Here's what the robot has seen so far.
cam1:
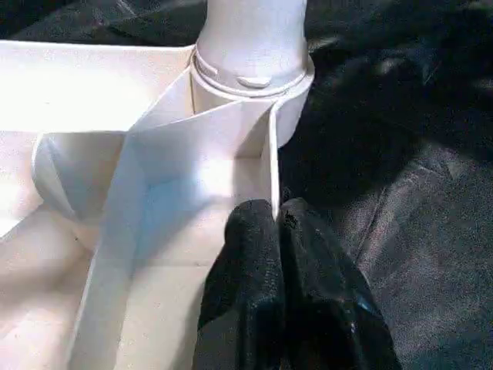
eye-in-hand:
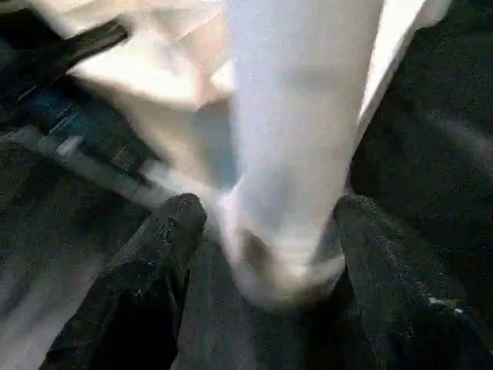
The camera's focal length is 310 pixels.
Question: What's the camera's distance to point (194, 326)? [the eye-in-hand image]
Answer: 7.2 inches

